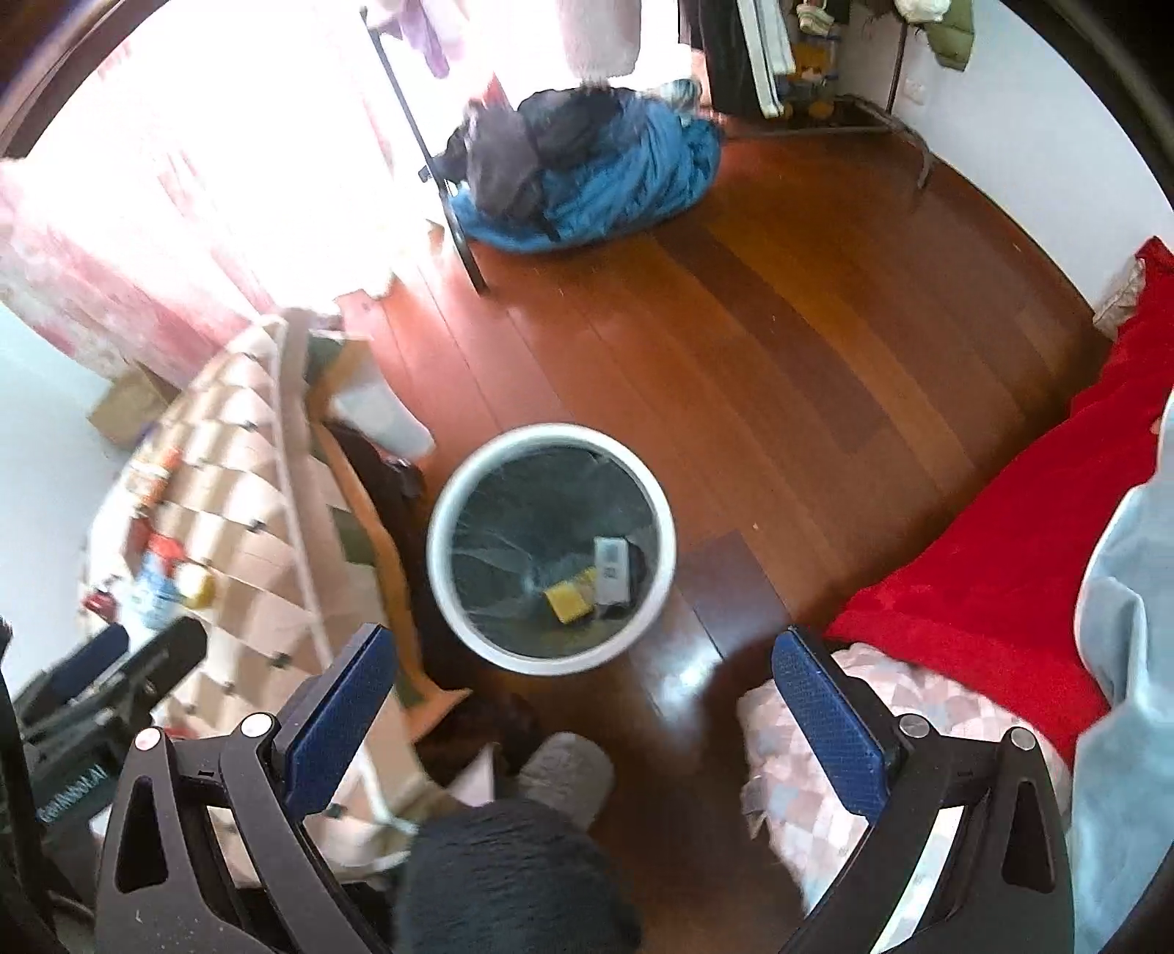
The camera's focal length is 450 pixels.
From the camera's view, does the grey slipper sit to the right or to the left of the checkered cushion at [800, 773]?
left
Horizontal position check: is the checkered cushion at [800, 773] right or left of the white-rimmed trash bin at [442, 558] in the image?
right
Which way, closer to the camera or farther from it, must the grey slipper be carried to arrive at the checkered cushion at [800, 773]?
closer
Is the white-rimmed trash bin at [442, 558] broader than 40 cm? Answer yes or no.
no
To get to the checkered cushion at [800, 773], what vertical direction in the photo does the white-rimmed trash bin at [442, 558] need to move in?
down
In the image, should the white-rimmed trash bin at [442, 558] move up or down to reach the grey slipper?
down
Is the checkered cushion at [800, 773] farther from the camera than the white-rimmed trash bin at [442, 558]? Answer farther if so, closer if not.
closer
